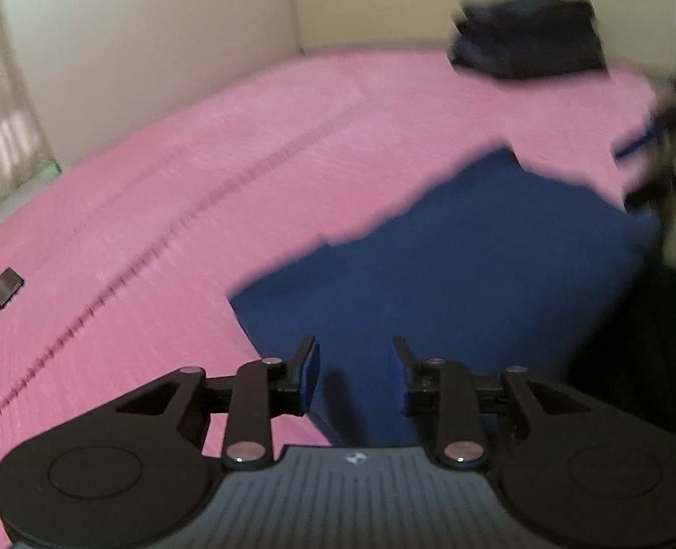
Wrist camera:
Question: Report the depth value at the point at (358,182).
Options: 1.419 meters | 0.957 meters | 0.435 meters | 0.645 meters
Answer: 0.435 meters

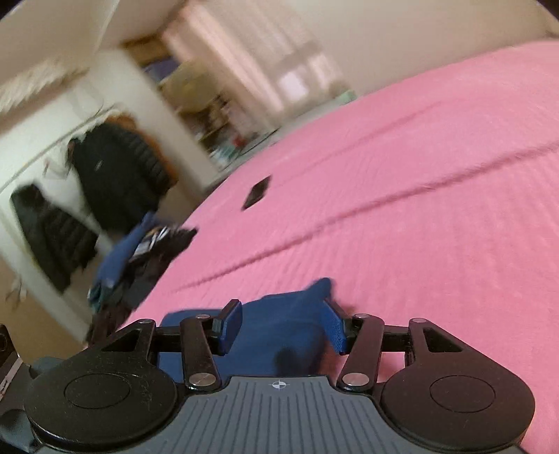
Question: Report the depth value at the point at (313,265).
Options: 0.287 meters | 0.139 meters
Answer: 0.287 meters

